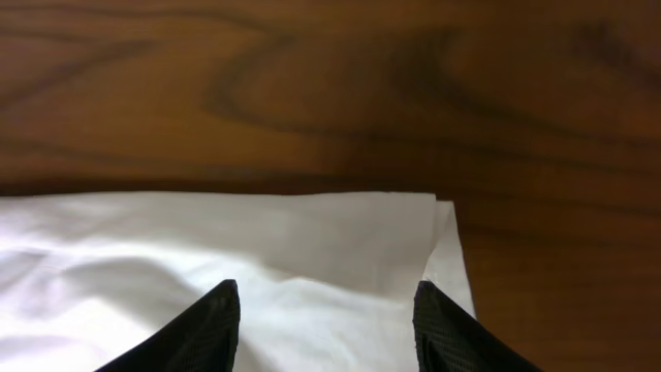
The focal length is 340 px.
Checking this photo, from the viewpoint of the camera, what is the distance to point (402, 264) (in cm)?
14.7

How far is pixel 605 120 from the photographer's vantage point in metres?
0.141

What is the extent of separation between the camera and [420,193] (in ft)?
0.486

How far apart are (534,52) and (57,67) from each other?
23.3 centimetres

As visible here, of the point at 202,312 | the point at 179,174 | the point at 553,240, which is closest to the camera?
the point at 202,312

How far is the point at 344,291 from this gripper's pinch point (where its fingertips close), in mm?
57

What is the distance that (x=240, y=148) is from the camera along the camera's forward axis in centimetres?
15.9

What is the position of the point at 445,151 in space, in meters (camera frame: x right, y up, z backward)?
(0.052, 0.015, -0.148)

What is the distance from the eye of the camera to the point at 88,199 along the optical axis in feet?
0.546

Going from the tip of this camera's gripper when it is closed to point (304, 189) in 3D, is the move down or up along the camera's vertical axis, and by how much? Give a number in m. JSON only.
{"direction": "up", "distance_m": 0.032}

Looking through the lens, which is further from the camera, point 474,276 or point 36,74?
point 36,74

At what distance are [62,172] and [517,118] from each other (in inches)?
8.68

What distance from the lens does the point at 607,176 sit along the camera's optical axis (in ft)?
0.458

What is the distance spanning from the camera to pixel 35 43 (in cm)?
17.5

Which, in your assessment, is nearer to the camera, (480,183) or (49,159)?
(480,183)

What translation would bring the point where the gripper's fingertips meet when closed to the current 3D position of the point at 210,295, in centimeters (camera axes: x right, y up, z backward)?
(-2.8, 0.8, 1.3)

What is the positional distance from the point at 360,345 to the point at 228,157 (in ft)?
0.344

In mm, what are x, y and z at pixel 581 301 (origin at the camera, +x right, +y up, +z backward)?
(106, -49, -138)

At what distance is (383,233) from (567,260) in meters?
0.077

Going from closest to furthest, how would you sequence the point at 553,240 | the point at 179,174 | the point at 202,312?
1. the point at 202,312
2. the point at 553,240
3. the point at 179,174

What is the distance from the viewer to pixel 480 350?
6.0 cm

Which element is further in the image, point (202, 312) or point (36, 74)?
point (36, 74)

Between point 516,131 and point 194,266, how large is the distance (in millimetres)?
158

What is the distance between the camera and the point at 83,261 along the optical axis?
6.49 inches

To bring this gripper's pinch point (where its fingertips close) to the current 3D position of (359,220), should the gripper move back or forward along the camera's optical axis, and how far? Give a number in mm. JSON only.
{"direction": "forward", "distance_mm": 56}

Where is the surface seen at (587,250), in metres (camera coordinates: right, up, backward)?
(0.109, -0.028, -0.139)

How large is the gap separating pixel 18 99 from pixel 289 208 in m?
0.156
